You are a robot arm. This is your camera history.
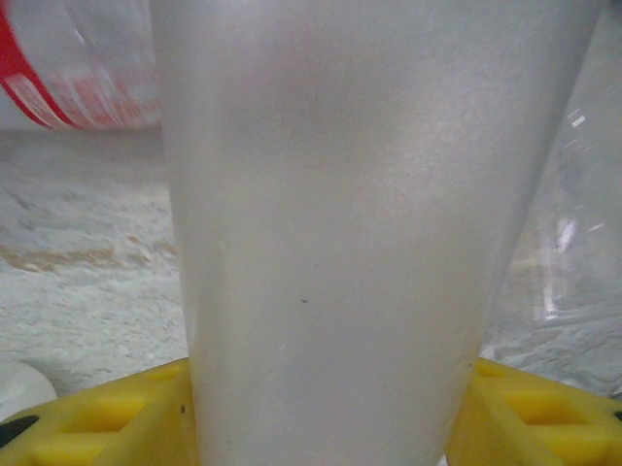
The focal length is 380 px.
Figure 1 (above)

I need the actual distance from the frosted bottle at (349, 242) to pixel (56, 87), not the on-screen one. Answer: About 126 millimeters
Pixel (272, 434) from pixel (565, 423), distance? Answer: About 52 millimeters
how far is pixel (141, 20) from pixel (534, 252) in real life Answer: About 195 millimeters
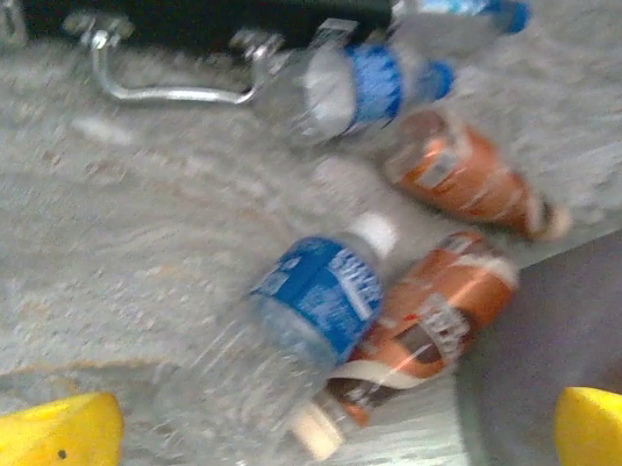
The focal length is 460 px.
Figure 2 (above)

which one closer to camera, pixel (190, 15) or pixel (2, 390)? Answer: Pixel (2, 390)
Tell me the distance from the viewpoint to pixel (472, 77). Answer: About 420 millimeters
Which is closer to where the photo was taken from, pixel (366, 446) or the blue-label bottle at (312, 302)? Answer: The blue-label bottle at (312, 302)
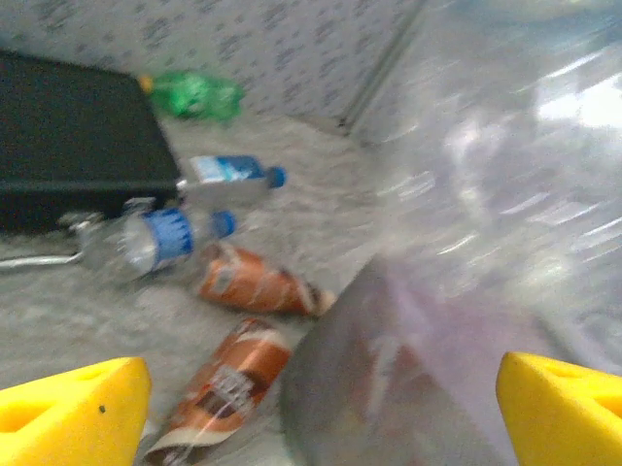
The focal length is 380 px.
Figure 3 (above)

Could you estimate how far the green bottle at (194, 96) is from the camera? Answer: About 553 millimeters
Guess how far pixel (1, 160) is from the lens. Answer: About 317 millimeters
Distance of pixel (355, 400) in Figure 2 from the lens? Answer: About 244 millimeters
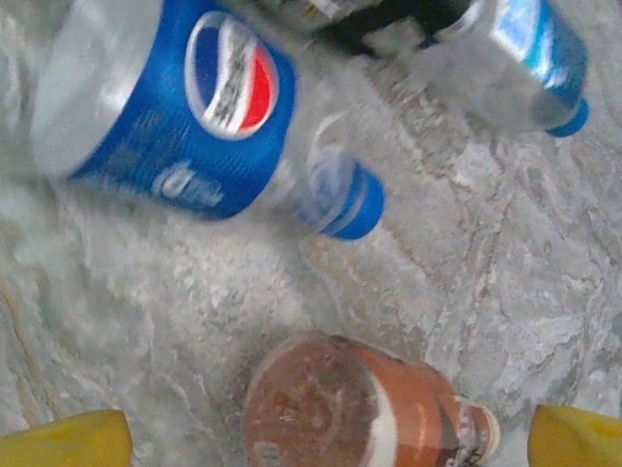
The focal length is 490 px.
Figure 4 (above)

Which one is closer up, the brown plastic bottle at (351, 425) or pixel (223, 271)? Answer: The brown plastic bottle at (351, 425)
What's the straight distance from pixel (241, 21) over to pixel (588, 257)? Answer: About 412 millimeters
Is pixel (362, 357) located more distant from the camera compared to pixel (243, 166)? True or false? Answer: True
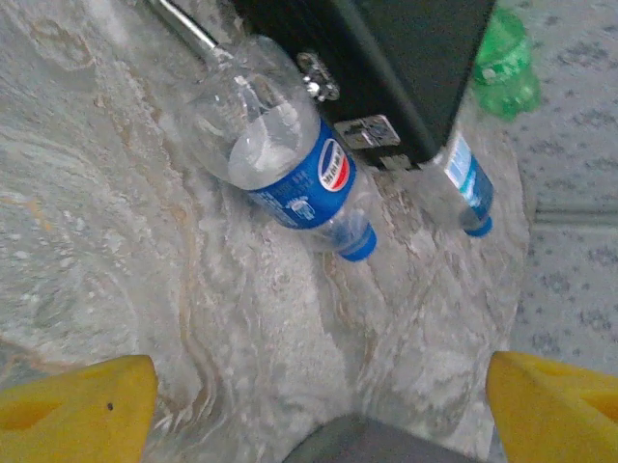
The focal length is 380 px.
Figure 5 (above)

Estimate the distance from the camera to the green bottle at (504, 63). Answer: About 391 millimeters
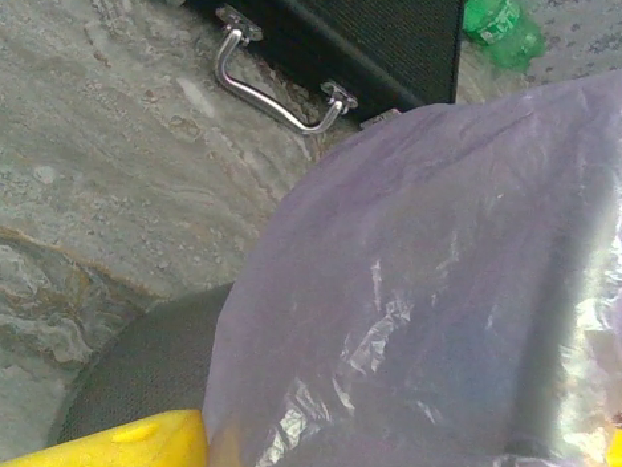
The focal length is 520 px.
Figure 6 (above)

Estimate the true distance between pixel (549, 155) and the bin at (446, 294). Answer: About 30 millimeters
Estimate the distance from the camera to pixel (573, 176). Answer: About 78 millimeters
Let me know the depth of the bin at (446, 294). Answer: About 77 millimeters
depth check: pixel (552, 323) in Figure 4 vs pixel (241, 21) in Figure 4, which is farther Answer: Pixel (552, 323) in Figure 4
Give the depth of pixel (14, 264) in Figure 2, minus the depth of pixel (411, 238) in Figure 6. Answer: 153 millimeters
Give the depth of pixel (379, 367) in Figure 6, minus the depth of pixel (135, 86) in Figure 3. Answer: -394 millimeters
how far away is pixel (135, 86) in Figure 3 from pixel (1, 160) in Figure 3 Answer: About 199 millimeters
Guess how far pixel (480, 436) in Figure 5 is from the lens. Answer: About 536 millimeters
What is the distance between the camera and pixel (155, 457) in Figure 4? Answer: About 161 millimeters
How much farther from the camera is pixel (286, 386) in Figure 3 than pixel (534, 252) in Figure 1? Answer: 179 millimeters
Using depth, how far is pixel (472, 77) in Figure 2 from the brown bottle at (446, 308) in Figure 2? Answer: About 259 millimeters
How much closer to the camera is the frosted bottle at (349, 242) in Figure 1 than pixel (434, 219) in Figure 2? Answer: 293 millimeters
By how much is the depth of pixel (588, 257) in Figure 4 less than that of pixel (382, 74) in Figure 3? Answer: 401 millimeters
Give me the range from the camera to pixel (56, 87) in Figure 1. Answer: About 127 millimeters
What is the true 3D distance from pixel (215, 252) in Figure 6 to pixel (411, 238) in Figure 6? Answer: About 280 millimeters
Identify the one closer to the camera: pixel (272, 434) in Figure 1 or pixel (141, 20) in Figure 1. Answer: Pixel (272, 434) in Figure 1
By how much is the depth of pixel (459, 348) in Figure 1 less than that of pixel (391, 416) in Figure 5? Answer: 292 millimeters
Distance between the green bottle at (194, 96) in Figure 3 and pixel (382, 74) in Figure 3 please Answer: About 449 millimeters
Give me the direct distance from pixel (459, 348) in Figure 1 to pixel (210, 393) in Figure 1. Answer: About 47 millimeters
